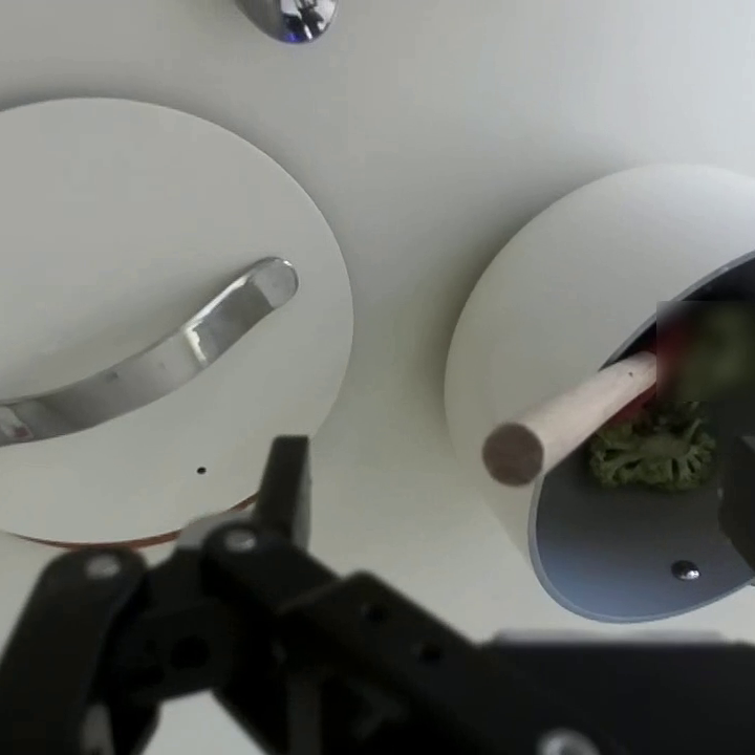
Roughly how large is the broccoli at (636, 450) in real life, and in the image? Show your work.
Physical size ≈ 6.9 cm
Edge pixels: (590, 452), (714, 447)
Size in pixels = √((714 − 590)² + (452 − 447)²) = 124 px
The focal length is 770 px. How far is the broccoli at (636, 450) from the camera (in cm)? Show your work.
Distance from the camera = focal length × physical size / size in pixels = 770 × 6.9 / 124 = 42.8 cm
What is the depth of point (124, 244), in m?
0.306
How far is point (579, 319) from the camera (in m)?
0.291
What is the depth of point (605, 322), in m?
0.281
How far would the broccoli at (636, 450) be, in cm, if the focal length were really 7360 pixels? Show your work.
Distance from the camera = focal length × physical size / size in pixels = 7360 × 6.9 / 124 = 409.5 cm
